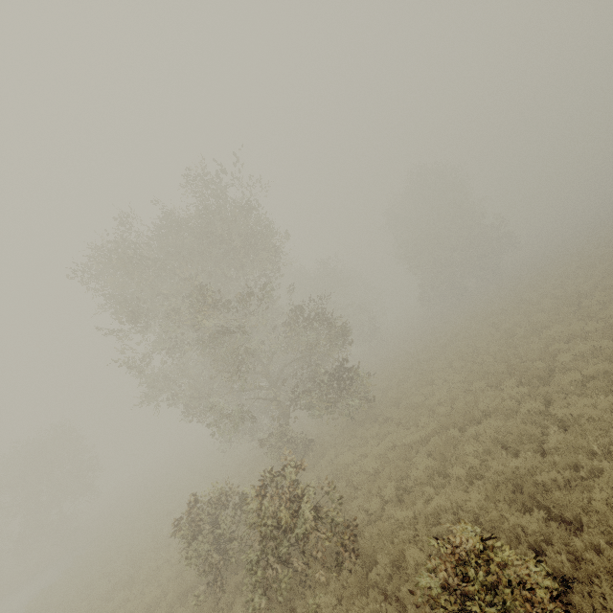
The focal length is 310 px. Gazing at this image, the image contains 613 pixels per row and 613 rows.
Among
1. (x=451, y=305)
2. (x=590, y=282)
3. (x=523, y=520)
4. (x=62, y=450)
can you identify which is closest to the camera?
(x=523, y=520)

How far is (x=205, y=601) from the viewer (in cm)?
912

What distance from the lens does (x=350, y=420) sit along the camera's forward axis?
1853 centimetres

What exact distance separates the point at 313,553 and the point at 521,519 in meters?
4.83

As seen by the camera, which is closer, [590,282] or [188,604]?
[188,604]

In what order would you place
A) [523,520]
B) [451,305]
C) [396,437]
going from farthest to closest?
1. [451,305]
2. [396,437]
3. [523,520]

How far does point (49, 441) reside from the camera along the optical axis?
3253cm

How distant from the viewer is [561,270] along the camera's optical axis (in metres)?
24.3

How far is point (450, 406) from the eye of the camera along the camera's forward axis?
13.3 m

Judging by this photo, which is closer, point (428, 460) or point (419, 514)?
point (419, 514)

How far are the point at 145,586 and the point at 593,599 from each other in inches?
592

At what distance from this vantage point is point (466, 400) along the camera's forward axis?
12008 mm

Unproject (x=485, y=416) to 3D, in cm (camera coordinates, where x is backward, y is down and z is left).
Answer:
(-1127, 403, -657)

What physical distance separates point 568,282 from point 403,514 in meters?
20.6

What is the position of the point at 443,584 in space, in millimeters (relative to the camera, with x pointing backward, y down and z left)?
(-4164, 3780, -1867)

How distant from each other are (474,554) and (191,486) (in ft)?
84.6

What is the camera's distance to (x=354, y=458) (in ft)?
42.3

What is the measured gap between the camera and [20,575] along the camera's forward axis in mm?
28062

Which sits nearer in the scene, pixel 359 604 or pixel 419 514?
pixel 359 604
